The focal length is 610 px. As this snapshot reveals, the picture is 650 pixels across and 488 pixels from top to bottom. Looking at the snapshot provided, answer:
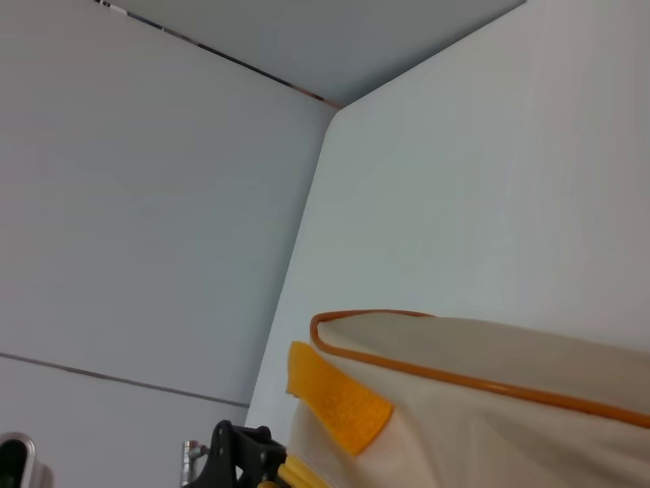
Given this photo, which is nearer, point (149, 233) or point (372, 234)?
point (372, 234)

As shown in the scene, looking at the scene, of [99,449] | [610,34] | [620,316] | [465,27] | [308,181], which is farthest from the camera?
[308,181]

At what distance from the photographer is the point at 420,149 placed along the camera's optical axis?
1.966 ft

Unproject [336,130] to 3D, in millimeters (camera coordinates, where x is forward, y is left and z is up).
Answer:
(825, -6, 154)

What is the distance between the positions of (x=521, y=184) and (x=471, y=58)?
0.177 meters

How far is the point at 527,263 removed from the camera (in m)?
0.416

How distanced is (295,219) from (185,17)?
0.286 metres

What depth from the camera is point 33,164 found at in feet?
2.300

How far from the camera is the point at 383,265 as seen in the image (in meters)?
0.589

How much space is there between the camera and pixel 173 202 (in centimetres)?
77.0

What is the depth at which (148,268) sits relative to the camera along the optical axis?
0.753 metres

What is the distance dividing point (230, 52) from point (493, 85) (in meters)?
0.381

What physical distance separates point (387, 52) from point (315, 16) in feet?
0.294

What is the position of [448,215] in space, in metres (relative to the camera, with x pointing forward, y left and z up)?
(0.518, -0.098, 0.026)

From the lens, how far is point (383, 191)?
64.3cm

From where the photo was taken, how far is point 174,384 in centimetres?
75.8

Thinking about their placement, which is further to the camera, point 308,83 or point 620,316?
point 308,83
